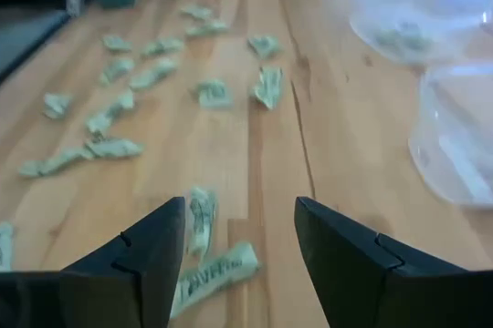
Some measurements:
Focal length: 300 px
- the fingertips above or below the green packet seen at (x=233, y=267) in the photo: Above.
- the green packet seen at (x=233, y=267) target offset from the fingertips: 2 millimeters to the left, then 63 millimeters down, then 45 millimeters forward.
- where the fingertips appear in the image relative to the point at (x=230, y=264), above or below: Above.
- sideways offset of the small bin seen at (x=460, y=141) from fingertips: 169 millimeters to the right.
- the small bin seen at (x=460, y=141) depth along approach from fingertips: 114 millimeters.
